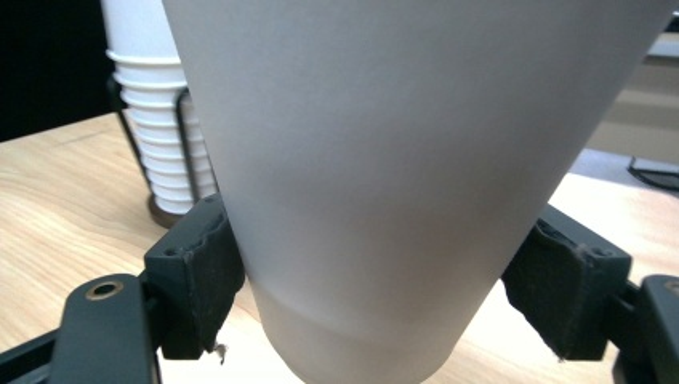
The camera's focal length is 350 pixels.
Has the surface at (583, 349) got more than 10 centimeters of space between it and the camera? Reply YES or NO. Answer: NO
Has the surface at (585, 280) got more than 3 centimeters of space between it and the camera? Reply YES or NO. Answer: YES
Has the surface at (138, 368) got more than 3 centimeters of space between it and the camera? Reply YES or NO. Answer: YES
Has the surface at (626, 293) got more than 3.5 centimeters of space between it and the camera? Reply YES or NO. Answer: YES
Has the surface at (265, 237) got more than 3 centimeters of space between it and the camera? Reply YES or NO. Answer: YES
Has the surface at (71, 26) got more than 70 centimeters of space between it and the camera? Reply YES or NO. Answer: YES
